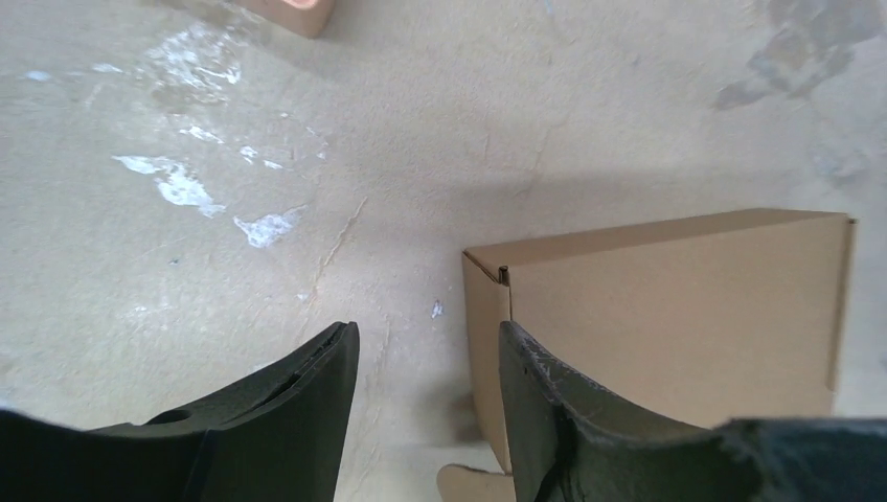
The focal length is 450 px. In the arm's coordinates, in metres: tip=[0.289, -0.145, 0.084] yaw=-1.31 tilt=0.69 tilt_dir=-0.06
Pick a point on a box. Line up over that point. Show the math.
Box: at (685, 307)
Going straight down, the gripper lands at: (396, 280)
Error right in the image ≈ 0.119 m
Error up in the image ≈ -0.006 m
Image right, in the arm's axes = (cos(yaw), sin(yaw)) = (cos(-1.31), sin(-1.31)) = (0.258, -0.966)
Image up, in the arm's axes = (-sin(yaw), cos(yaw)) = (0.966, 0.258)
Move = error right × image right + error up × image up = 0.119 × (0.258, -0.966) + (-0.006) × (0.966, 0.258) = (0.025, -0.117) m
Goal = tip + move = (0.289, -0.145) + (0.025, -0.117) = (0.314, -0.262) m
Length of the move = √(0.025² + (-0.117)²) = 0.120 m
Lined up before the move (within 0.02 m)? 0.120 ≥ 0.02, so no
